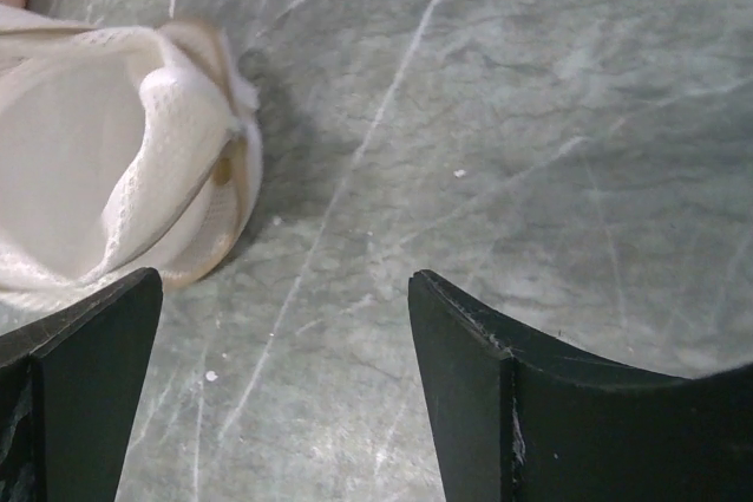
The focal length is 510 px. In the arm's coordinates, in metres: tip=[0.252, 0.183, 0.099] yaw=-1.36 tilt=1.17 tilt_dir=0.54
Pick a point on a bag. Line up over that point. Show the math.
Bag: at (67, 171)
Going straight down, the gripper lands at: (418, 291)
Error right in the picture ≈ -0.130 m
Error up in the picture ≈ 0.055 m
Picture right, in the arm's axes = (cos(yaw), sin(yaw)) = (cos(-1.36), sin(-1.36)) = (0.209, -0.978)
Picture up, in the arm's axes = (-sin(yaw), cos(yaw)) = (0.978, 0.209)
Move = error right × picture right + error up × picture up = -0.130 × (0.209, -0.978) + 0.055 × (0.978, 0.209) = (0.027, 0.139) m
New position = tip + move = (0.252, 0.183) + (0.027, 0.139) = (0.279, 0.322) m
Distance to move = √(0.027² + 0.139²) = 0.142 m
Lined up before the move (within 0.02 m)? 0.142 ≥ 0.02, so no
